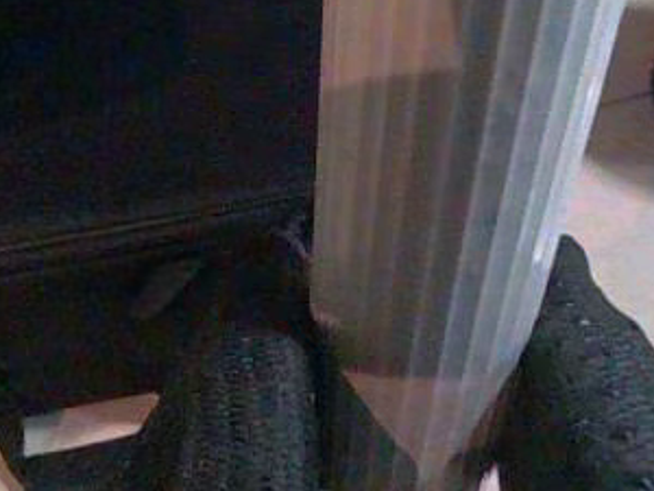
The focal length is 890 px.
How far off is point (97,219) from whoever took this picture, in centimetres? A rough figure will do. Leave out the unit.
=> 58
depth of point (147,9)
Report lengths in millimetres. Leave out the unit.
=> 684
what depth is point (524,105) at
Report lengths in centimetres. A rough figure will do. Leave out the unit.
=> 6
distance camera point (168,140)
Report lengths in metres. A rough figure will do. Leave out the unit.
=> 0.61
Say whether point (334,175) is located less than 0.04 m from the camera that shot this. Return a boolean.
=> False
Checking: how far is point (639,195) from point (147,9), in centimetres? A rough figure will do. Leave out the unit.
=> 51
